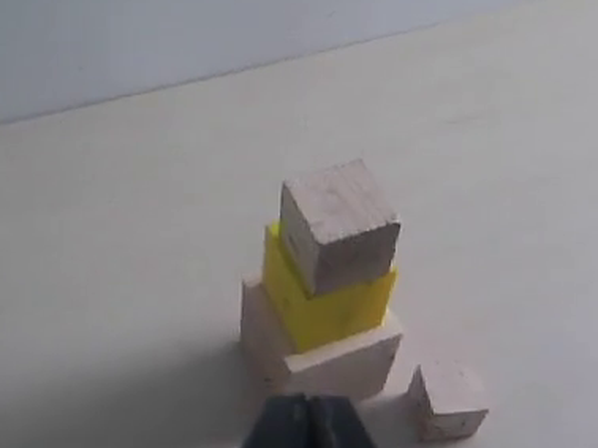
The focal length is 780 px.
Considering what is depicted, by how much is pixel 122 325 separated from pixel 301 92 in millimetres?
304

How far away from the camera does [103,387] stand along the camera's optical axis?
541 millimetres

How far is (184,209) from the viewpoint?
65.2 cm

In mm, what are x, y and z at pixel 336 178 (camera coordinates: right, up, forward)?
(20, 25, 428)

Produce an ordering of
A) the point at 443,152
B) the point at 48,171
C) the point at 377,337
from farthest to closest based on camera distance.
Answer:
the point at 443,152, the point at 48,171, the point at 377,337

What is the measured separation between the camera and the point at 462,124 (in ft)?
2.457

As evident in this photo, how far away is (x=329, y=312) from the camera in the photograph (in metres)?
0.456

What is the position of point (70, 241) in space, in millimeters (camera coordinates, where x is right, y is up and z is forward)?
(-181, -14, 621)

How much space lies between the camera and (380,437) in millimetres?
532

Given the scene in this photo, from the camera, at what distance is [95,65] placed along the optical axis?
69.8 cm

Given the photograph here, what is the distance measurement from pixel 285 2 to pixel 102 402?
408mm

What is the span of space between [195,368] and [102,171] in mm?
210

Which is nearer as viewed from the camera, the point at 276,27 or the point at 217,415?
the point at 217,415

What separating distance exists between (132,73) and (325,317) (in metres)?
0.366

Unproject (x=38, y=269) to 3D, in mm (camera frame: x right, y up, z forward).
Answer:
(-200, -35, 601)

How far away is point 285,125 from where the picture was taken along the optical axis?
0.728m

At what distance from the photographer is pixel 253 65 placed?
779 millimetres

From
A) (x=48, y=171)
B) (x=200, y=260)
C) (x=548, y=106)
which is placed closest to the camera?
(x=200, y=260)

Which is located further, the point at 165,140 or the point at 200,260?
the point at 165,140

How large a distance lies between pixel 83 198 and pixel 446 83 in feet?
1.227

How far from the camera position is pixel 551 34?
33.53 inches

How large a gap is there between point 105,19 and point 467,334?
397mm

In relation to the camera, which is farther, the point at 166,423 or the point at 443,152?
the point at 443,152
